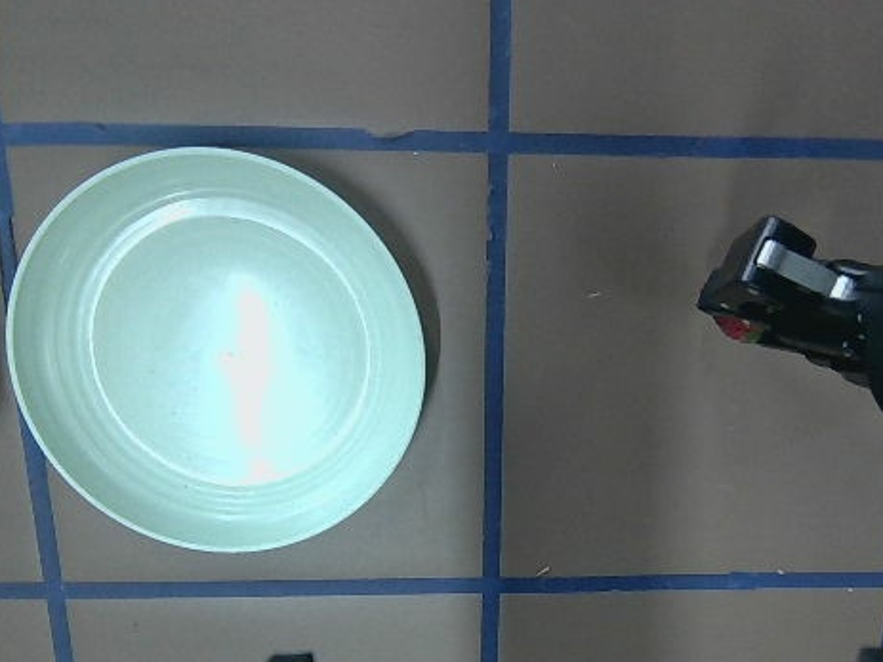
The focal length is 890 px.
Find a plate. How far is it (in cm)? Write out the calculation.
Position in the image: (216, 350)
Edges: (97, 172), (333, 526)
Apparent span = √((333 − 97)² + (526 − 172)²) = 425 px
Actual span ≈ 19.9 cm
Depth = focal length × actual span ÷ apparent span = 890 × 19.9 ÷ 425 = 41.7 cm
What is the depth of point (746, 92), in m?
0.437
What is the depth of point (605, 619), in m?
0.514
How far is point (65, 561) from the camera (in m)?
0.481
